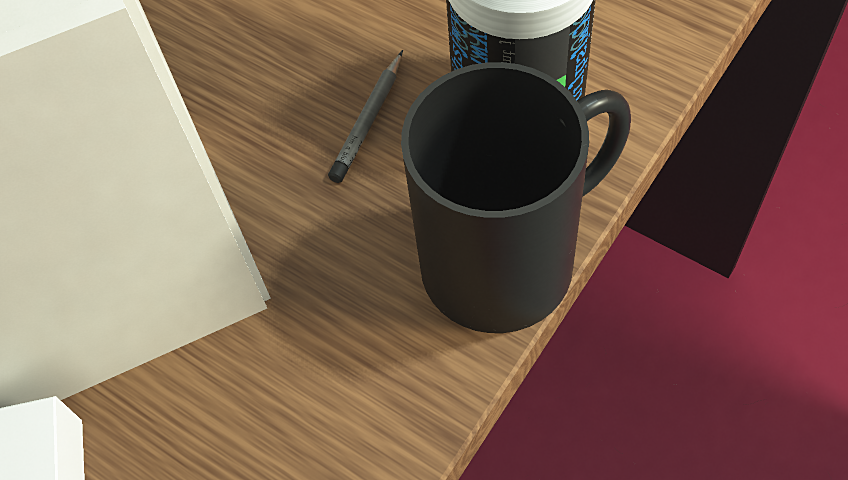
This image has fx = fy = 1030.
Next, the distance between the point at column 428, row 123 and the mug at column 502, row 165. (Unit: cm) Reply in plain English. As the crow flies, the point at column 428, row 123 to the mug at column 502, row 165 is 6.7 cm.
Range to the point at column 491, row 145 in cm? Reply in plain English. The z-distance from the camera to the point at column 491, row 145 is 48.7 cm.
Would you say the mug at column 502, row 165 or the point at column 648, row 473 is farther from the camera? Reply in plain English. Between the mug at column 502, row 165 and the point at column 648, row 473, the one lying at greater depth is the point at column 648, row 473.
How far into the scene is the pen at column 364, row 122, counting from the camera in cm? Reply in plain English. The z-distance from the camera to the pen at column 364, row 122 is 55.4 cm.
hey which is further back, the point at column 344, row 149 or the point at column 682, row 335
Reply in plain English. Of the pair the point at column 344, row 149 and the point at column 682, row 335, the one farther out is the point at column 682, row 335.
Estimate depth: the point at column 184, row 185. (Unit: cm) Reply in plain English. The distance from the camera to the point at column 184, row 185 is 40.5 cm.
